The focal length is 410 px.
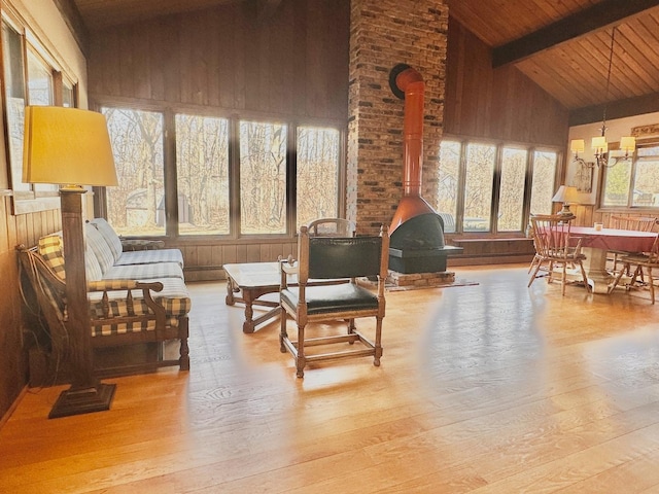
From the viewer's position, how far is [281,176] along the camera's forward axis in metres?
5.57

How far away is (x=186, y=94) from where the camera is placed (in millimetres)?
4949

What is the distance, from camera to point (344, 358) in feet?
9.19

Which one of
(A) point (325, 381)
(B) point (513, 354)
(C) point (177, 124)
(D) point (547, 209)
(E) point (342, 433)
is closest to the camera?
(E) point (342, 433)

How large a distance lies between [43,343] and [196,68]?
3722 millimetres

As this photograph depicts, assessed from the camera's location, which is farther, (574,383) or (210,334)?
(210,334)

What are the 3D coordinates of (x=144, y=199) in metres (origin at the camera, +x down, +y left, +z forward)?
(-0.59, 2.27, 4.99)

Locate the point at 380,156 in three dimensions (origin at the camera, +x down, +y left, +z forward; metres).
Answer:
(-1.21, -0.68, 5.45)

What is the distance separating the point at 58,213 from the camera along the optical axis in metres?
3.20

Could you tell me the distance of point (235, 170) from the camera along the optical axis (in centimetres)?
531

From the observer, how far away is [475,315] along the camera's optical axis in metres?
3.93

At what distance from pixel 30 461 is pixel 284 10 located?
5.32 m

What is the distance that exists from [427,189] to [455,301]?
199cm

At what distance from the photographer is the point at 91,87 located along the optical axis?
4543 millimetres

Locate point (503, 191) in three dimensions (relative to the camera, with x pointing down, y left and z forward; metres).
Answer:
(-0.96, -3.02, 7.09)

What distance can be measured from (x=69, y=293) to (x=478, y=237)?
6193 millimetres

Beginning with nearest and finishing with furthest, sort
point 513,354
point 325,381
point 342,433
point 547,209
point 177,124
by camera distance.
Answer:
1. point 342,433
2. point 325,381
3. point 513,354
4. point 177,124
5. point 547,209

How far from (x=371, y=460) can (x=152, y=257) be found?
10.2 feet

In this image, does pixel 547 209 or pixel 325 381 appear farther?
pixel 547 209

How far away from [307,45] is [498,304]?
4.03 m

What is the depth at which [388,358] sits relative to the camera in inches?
113

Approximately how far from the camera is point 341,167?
582cm
